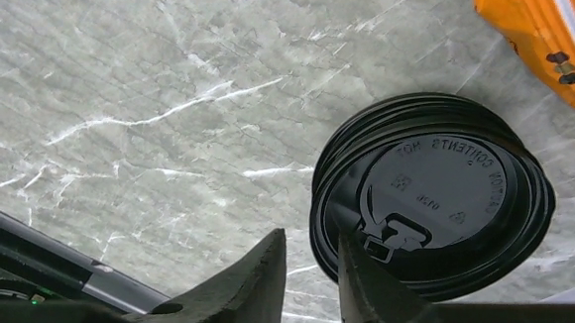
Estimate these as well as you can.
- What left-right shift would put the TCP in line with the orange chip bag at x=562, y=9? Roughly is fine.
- 63 millimeters to the right
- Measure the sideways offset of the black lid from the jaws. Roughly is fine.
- 44 millimeters to the right
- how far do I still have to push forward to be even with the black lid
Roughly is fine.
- Around 19 millimeters
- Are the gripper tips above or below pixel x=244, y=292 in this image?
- Above
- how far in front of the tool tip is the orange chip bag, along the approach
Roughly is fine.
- Around 14 millimeters
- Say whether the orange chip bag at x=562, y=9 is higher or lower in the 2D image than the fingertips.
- Higher
